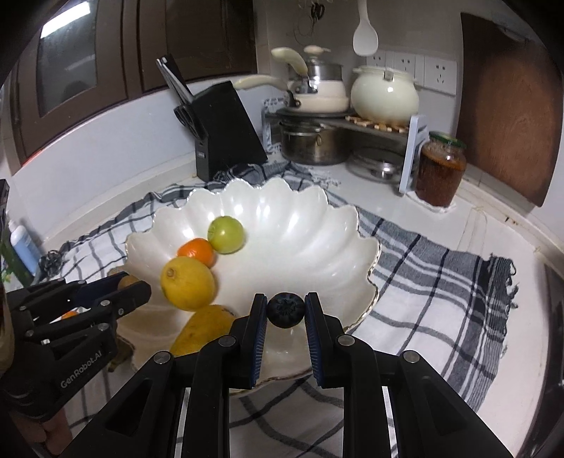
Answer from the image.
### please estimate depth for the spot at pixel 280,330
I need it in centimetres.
19.3 cm

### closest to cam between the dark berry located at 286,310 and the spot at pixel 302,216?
The dark berry located at 286,310

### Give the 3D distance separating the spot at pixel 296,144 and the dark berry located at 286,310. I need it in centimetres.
47.8 cm

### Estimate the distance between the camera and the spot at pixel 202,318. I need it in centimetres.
16.9 cm

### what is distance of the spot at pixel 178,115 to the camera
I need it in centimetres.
38.6 cm

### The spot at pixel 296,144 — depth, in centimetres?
50.0 cm

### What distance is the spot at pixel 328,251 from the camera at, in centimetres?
25.4 cm

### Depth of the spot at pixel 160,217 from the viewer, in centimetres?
26.5 cm

